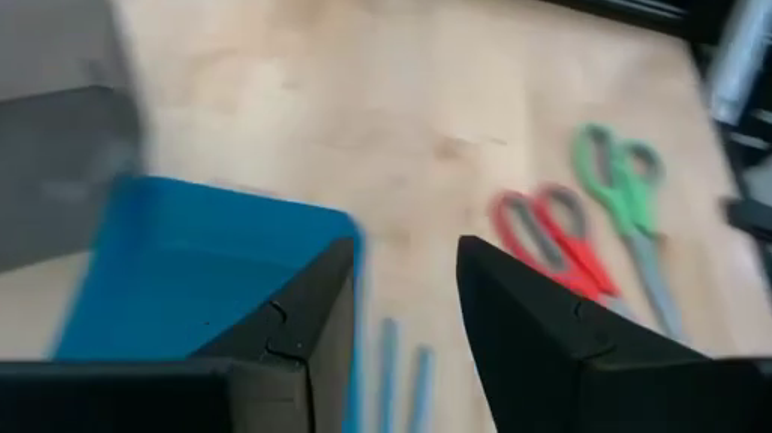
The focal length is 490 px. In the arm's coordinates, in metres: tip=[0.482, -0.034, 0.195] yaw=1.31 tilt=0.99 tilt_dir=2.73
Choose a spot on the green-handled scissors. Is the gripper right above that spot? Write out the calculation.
Green-handled scissors: at (619, 167)
Where the gripper would land: (303, 406)
Error right in the picture ≈ 0.239 m
Error up in the picture ≈ 0.178 m
Picture right, in the arm's axes = (cos(yaw), sin(yaw)) = (cos(1.31), sin(1.31)) = (0.258, 0.966)
Picture up, in the arm's axes = (-sin(yaw), cos(yaw)) = (-0.966, 0.258)
Move = error right × picture right + error up × picture up = 0.239 × (0.258, 0.966) + 0.178 × (-0.966, 0.258) = (-0.110, 0.277) m
Goal = tip + move = (0.482, -0.034) + (-0.110, 0.277) = (0.372, 0.243) m
Length of the move = √((-0.110)² + 0.277²) = 0.298 m
Lined up (within 0.02 m)? 0.298 ≥ 0.02, so no
